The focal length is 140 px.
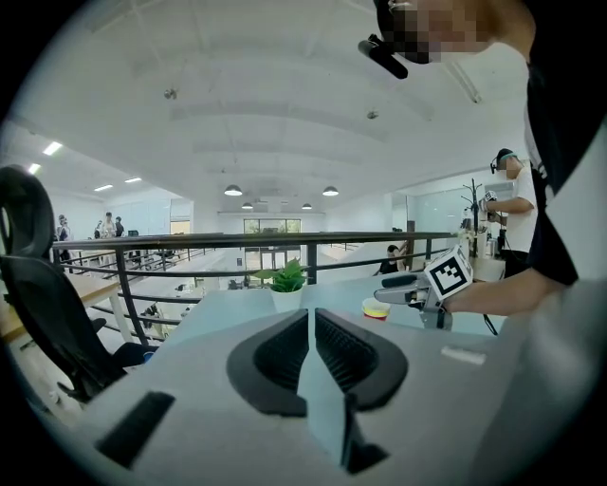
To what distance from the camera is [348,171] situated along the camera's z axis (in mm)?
5408

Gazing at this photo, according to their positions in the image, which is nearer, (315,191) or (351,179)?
(351,179)

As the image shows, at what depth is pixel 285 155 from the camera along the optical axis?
14.246ft

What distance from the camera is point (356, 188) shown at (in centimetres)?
519.2

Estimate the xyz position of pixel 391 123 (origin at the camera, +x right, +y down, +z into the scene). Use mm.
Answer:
(2086, -2935, 2697)

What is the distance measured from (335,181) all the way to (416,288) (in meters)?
6.599

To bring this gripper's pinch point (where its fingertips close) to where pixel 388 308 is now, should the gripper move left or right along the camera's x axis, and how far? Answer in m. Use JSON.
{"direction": "right", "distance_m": 0.208}

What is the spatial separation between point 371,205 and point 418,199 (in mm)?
1917

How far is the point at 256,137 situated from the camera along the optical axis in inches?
133.70

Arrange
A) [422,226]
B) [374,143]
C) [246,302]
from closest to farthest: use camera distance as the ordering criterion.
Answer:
[246,302]
[374,143]
[422,226]

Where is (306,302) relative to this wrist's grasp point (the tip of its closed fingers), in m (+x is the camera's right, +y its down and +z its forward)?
(-0.013, 0.197, 0.445)

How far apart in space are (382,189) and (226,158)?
17.344ft

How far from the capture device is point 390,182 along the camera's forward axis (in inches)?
145.51

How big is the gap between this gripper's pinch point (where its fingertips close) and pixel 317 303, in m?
0.484

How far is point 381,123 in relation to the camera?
276.8 cm

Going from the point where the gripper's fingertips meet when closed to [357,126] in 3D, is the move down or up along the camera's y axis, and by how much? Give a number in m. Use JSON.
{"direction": "up", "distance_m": 2.999}

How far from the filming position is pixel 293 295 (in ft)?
1.398

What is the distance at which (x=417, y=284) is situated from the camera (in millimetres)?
245

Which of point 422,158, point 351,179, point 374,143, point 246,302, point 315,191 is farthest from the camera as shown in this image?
point 315,191

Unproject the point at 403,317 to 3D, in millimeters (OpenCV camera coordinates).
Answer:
(327, 263, 403)

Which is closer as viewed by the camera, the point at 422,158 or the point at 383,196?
the point at 422,158

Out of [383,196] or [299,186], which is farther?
[299,186]

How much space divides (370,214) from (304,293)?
4.740 meters

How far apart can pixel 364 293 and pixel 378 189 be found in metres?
4.442

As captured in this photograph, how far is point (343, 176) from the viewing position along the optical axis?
18.867ft

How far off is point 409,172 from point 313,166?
10.925ft

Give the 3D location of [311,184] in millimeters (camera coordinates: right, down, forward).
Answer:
(159, -2475, 6071)
